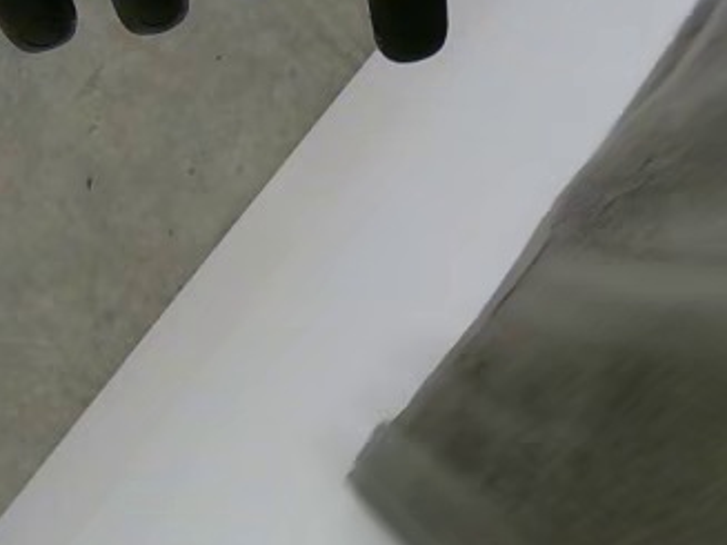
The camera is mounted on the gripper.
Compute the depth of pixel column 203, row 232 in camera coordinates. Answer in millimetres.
Pixel column 203, row 232 appears at a camera distance of 662 mm.
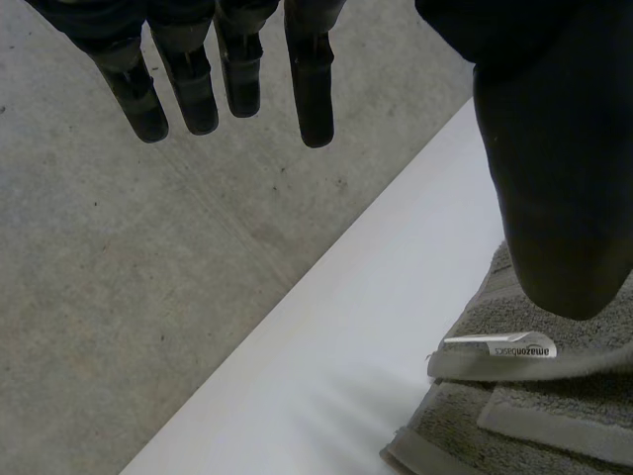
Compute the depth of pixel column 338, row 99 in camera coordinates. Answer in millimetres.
Pixel column 338, row 99 appears at a camera distance of 766 mm.
